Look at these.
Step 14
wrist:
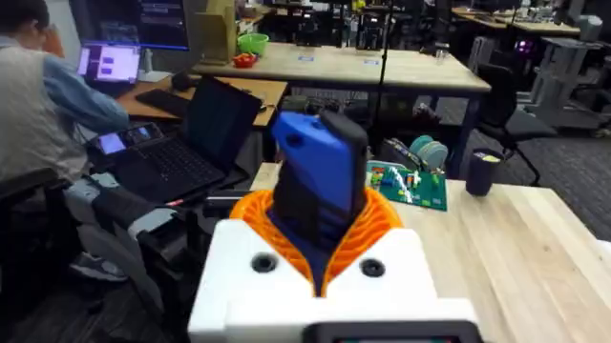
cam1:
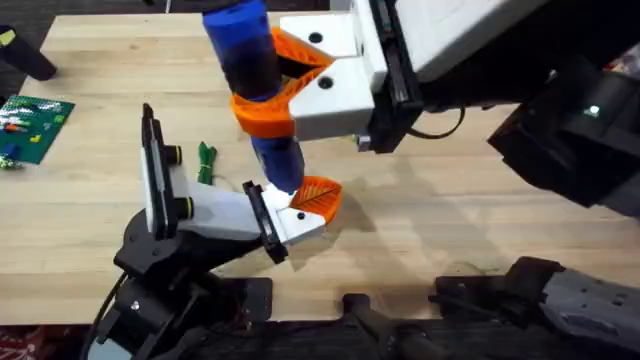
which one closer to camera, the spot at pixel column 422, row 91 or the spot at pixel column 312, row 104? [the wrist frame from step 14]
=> spot at pixel column 422, row 91
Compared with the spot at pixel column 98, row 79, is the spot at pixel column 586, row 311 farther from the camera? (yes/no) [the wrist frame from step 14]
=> No
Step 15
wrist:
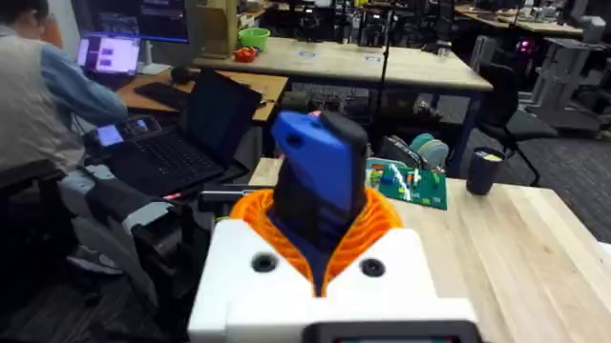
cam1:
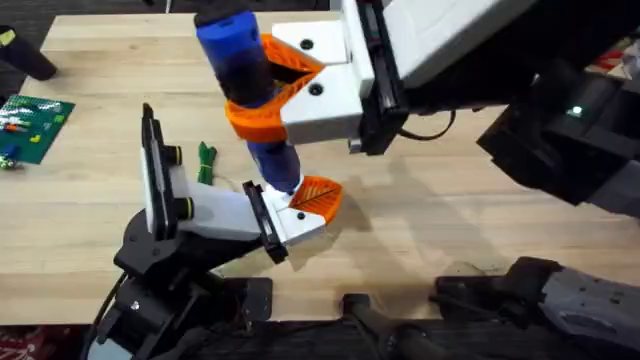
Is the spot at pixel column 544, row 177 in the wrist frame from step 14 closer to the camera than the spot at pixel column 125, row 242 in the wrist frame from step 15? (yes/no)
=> No
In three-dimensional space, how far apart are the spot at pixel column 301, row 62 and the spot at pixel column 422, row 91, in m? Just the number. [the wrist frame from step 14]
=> 0.81
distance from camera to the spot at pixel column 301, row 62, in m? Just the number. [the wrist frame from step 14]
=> 2.32
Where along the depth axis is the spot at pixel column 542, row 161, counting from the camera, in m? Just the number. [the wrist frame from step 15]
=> 2.72
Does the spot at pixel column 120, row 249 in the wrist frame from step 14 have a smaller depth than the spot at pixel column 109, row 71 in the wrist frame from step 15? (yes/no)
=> Yes
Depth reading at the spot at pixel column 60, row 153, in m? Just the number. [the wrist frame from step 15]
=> 1.25
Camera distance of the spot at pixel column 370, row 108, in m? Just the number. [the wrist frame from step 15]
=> 2.69
